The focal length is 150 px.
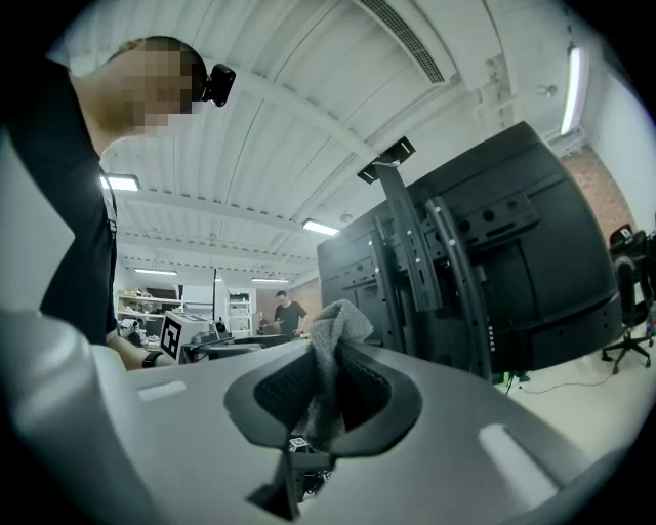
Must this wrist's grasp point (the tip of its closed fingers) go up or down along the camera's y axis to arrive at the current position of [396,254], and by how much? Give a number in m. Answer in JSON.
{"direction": "up", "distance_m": 0.078}

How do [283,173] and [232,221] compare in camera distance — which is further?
[232,221]

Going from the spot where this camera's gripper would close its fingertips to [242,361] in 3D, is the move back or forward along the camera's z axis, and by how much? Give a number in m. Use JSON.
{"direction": "back", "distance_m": 0.040}

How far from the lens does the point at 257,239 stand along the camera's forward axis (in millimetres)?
3110

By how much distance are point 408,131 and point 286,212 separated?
2.06 metres

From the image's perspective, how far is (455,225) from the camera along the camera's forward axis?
303 millimetres

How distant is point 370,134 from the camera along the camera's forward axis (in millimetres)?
1361

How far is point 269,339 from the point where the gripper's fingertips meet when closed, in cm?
15.7

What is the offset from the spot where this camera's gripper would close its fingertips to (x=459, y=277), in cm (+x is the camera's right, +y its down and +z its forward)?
(29.6, -2.0, 17.7)

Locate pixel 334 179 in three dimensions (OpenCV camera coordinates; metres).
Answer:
(0.073, -1.120, 1.951)

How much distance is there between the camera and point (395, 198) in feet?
1.56

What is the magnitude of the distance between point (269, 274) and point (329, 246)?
15.130 ft

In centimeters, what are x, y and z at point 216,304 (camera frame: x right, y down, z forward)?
(-94.8, 34.9, 111.7)

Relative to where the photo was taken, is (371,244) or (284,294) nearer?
(371,244)

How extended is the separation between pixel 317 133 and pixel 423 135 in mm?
1215

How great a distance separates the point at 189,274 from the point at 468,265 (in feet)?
18.69

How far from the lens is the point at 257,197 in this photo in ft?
6.64

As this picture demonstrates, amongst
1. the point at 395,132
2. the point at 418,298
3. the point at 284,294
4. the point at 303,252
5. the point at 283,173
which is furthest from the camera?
the point at 303,252

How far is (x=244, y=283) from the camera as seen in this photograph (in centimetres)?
463.1

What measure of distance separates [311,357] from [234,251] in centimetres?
395.4

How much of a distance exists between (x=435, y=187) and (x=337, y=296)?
64.3cm

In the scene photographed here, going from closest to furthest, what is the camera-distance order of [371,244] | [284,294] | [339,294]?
1. [371,244]
2. [339,294]
3. [284,294]

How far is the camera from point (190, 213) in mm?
1950

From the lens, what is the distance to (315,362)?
9.2 centimetres

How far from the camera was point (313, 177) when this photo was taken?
1.87 meters

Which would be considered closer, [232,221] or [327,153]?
[327,153]

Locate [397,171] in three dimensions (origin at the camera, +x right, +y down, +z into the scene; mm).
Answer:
(239, -321, 475)
